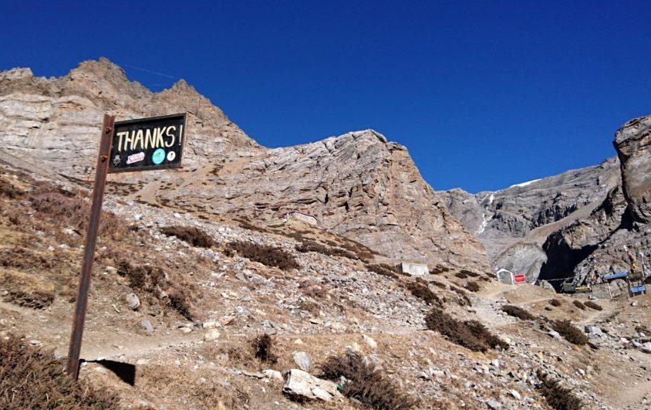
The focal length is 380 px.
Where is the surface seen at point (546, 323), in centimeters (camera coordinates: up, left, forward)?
(-691, -1293, 2166)

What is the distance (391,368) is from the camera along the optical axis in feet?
32.8

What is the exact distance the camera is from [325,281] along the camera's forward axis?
1858cm

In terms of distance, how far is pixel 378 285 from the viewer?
2174 centimetres

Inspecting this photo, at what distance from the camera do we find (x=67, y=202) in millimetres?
16149

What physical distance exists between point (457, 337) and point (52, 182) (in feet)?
95.0

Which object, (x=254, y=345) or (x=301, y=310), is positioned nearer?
(x=254, y=345)

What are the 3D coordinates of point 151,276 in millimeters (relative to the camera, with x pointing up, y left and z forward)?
(-2236, 5368, 12045)

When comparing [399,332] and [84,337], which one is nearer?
[84,337]

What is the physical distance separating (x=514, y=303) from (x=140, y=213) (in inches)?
1225

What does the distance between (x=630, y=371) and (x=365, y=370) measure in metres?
15.3

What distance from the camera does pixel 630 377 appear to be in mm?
15539

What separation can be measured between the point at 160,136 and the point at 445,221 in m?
76.9

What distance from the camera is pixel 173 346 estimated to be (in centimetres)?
874

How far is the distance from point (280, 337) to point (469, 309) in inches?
759

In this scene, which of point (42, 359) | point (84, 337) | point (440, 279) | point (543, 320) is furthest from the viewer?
point (440, 279)

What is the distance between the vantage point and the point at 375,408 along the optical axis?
304 inches

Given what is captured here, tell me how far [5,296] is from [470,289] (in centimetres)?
3549

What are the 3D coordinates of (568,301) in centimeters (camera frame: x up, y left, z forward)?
(-942, -2366, 3601)

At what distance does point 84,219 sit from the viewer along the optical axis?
14.8m

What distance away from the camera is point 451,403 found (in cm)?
903

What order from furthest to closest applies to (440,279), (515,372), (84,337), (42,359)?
(440,279), (515,372), (84,337), (42,359)

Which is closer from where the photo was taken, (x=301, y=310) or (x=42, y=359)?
(x=42, y=359)
